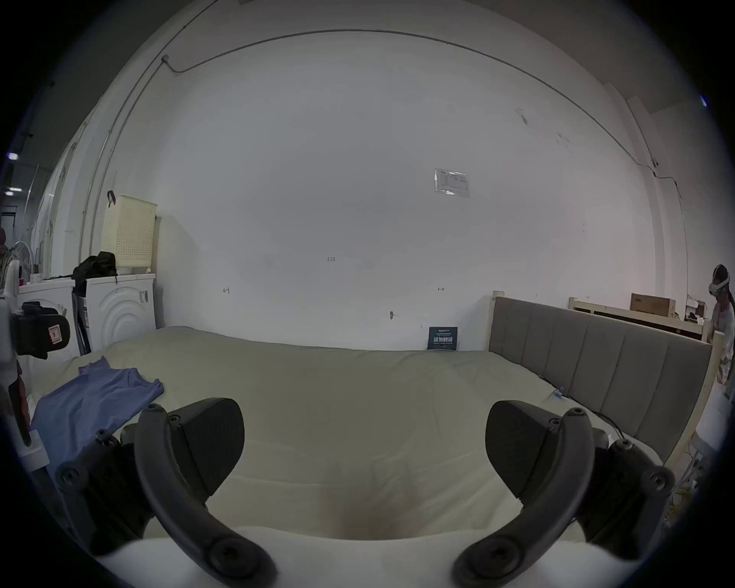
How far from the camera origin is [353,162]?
1.08 m

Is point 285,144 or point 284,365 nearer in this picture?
point 284,365

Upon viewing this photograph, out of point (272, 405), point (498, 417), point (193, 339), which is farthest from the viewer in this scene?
point (193, 339)

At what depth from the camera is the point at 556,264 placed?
3.894 feet

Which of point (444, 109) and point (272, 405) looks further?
point (444, 109)

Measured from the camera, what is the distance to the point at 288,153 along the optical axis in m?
1.06

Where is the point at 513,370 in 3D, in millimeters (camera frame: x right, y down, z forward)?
(606, 316, 737)

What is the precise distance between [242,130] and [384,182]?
103.9 centimetres

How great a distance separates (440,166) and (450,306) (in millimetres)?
836

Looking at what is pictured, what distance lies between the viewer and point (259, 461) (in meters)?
0.32

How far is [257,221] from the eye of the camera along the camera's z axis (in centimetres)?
109.0

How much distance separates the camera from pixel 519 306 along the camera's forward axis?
2.841 ft

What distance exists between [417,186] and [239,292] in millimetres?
1187

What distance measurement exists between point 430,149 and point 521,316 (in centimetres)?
106.1

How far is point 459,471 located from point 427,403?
27.0cm

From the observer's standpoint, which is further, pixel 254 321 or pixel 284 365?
pixel 254 321

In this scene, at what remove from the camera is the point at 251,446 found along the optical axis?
35.2 cm

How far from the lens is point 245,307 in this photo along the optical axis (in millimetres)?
1130

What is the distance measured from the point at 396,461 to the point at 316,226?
108.2 centimetres

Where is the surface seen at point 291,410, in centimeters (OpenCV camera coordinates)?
(-20.7, 31.6, 51.5)

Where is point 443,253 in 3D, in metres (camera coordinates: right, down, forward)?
(0.423, -0.230, 1.151)

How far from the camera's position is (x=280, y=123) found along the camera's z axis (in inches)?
40.55

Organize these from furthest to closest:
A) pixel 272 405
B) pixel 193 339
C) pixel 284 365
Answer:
1. pixel 193 339
2. pixel 284 365
3. pixel 272 405
